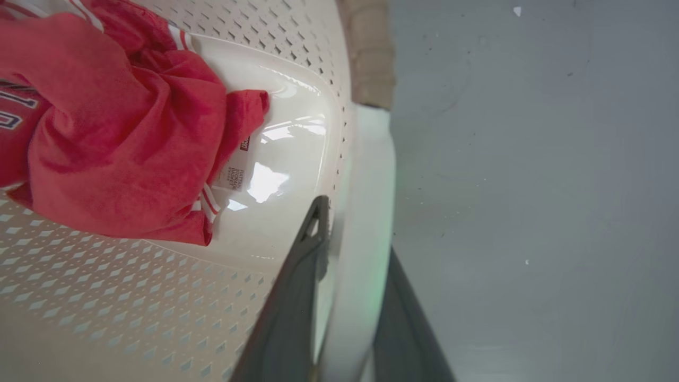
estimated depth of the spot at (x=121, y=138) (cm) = 17.0
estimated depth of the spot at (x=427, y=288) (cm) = 25.3
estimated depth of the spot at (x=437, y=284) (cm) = 25.2
